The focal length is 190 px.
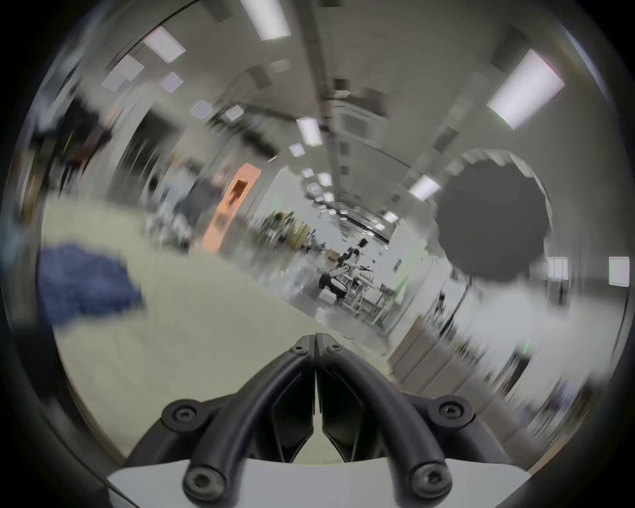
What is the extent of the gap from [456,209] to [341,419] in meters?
1.314

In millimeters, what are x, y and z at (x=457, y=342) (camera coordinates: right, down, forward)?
(6564, 4157, 6614)

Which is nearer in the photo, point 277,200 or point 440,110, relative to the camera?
point 440,110

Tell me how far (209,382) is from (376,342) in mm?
3150

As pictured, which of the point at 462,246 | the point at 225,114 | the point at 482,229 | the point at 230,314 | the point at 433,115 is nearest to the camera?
the point at 230,314

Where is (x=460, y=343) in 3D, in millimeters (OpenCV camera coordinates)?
(6670, 4192, 6514)

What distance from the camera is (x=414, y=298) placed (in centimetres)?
322.9

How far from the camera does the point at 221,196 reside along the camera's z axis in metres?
2.108

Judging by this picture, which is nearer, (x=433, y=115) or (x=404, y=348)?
(x=404, y=348)

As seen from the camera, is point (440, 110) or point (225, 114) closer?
point (440, 110)

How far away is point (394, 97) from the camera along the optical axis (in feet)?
11.325

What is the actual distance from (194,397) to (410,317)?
10.781 feet

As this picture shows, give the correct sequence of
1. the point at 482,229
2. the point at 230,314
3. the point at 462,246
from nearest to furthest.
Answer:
the point at 230,314, the point at 482,229, the point at 462,246

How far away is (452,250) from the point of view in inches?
42.34

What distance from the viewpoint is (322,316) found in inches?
112.12

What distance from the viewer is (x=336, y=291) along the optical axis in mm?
4115

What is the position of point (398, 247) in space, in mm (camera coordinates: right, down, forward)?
(2624, -236, 5816)

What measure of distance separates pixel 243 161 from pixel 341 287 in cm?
639.5

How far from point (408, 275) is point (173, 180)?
15.074 feet

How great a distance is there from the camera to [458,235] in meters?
1.011

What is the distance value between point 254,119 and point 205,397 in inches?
340.07

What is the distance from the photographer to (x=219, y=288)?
32.96 inches

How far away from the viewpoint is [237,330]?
2.091ft
